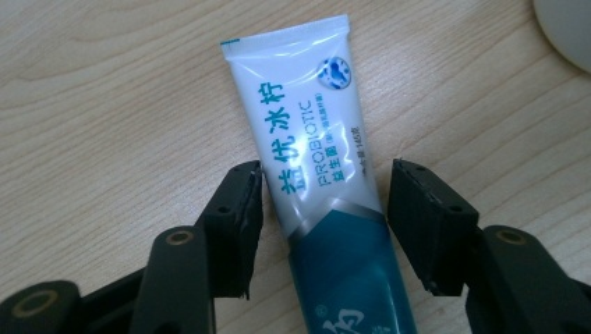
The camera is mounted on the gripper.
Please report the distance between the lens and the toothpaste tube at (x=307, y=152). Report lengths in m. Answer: 0.097 m
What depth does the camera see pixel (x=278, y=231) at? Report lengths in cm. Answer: 11.5 cm
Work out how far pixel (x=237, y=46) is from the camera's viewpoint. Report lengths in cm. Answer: 10.5 cm
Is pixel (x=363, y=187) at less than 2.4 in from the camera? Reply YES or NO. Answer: NO
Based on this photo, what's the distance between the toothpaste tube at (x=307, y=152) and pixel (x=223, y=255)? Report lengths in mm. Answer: 42 mm
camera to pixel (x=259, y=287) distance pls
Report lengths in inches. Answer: 4.5 in
